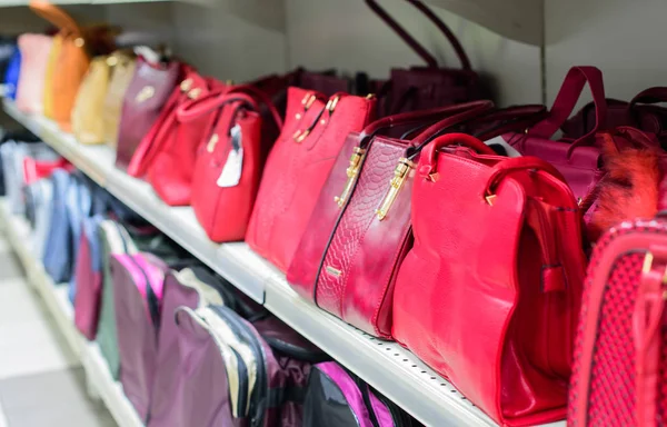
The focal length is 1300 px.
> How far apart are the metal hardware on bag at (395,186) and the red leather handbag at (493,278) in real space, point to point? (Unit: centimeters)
Roughly 25.4 cm.
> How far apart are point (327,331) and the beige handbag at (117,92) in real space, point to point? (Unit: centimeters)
Roughly 130.5 cm.
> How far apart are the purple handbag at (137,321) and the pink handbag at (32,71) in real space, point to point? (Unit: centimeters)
Roughly 149.6 cm.
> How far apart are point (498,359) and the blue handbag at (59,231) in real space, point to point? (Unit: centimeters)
Roughly 187.9 cm.
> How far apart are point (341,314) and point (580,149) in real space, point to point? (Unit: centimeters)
Roughly 43.2 cm.
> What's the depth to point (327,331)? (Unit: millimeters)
The depth is 1996 mm.
